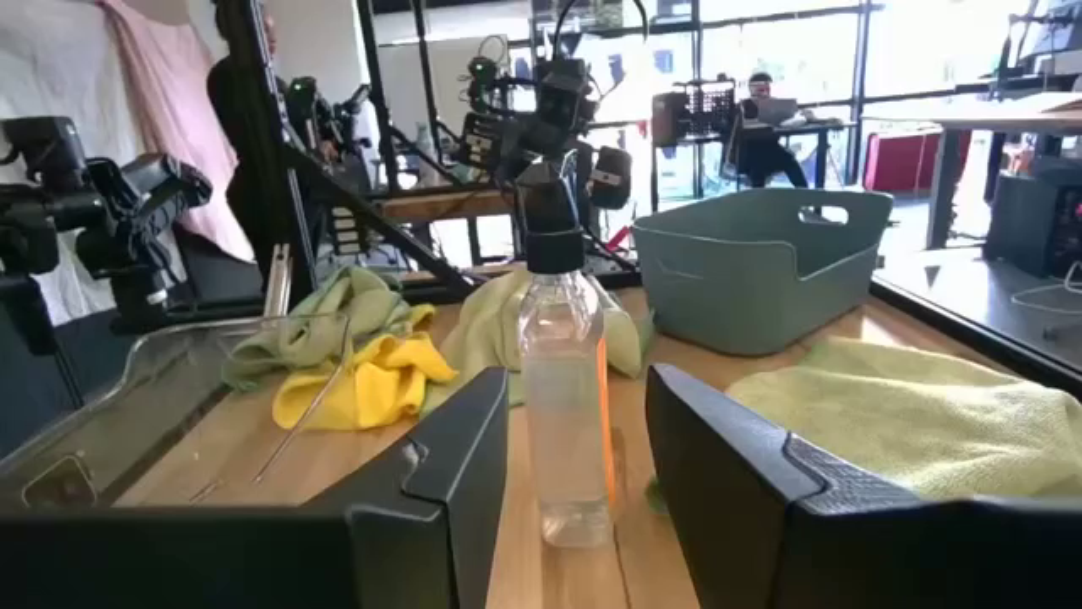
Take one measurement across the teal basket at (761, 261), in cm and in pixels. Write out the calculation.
Real size ≈ 25.5 cm
Opposite edges: (647, 294), (878, 247)
Size in the image = sqrt((878 - 647)^2 + (294 - 247)^2) = 236 px
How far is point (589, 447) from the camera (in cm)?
29.9
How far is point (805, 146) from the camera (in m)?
3.97
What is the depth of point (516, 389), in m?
0.51
